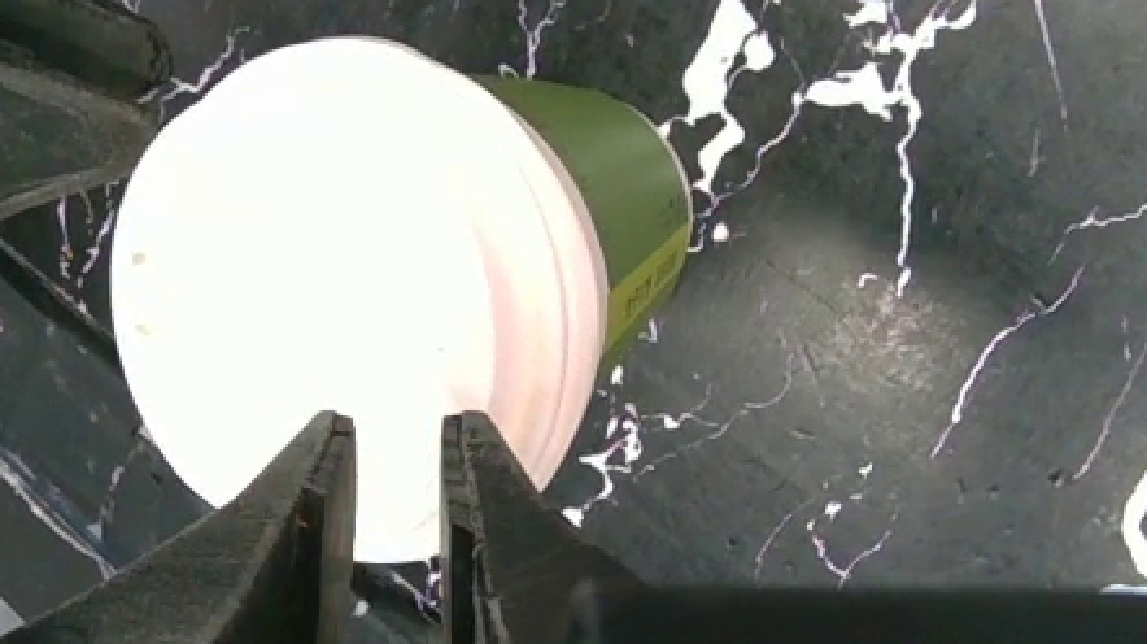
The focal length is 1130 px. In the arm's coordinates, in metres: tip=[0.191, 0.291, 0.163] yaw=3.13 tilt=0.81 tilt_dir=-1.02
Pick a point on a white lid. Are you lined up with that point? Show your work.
White lid: at (359, 273)
Where the gripper would land, going straight down: (484, 380)
Error right in the picture ≈ -0.020 m
Error up in the picture ≈ 0.015 m
Picture right, in the arm's axes = (cos(yaw), sin(yaw)) = (cos(3.13), sin(3.13)) = (-1.000, 0.012)
Picture up, in the arm's axes = (-sin(yaw), cos(yaw)) = (-0.012, -1.000)
Move = error right * picture right + error up * picture up = -0.020 * (-1.000, 0.012) + 0.015 * (-0.012, -1.000) = (0.020, -0.015) m
Goal = tip + move = (0.191, 0.291) + (0.020, -0.015) = (0.211, 0.276) m
Length of the move = sqrt(0.020^2 + (-0.015)^2) = 0.025 m
Lined up (within 0.02 m)? 0.025 >= 0.02, so no
